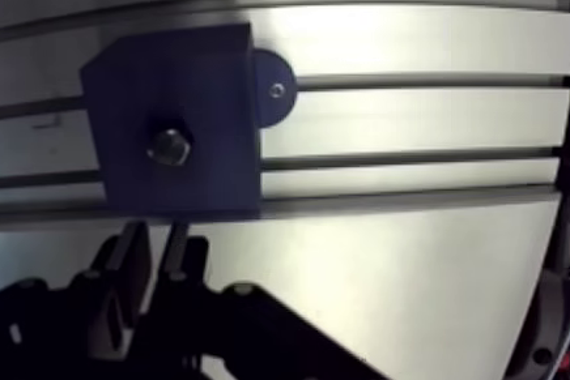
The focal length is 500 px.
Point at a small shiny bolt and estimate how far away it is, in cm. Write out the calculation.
Pixel: (170, 145)
Edge pixels: (152, 141), (189, 153)
Size in pixels = √((189 − 152)² + (153 − 141)²) = 39 px
Real size ≈ 1.7 cm
Depth = focal length × real size / size in pixels = 500 × 1.7 / 39 = 21.8 cm
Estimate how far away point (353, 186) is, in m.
0.310
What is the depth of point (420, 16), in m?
0.256
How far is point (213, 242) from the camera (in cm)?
32.1
